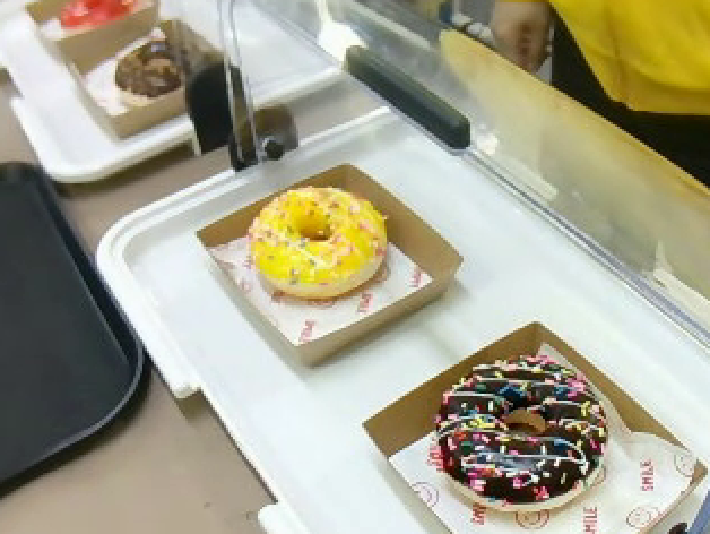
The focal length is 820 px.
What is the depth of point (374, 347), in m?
0.53
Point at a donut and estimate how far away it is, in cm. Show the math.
Position in the image: (521, 428)
Edges: (439, 451), (603, 418)
Size in pixels = sqrt((603 - 439)^2 + (451 - 418)^2) = 167 px
Physical size ≈ 9.2 cm
Depth = focal length * physical size / size in pixels = 820 * 9.2 / 167 = 45.2 cm
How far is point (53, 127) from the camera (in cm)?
72.7
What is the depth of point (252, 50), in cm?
57.1
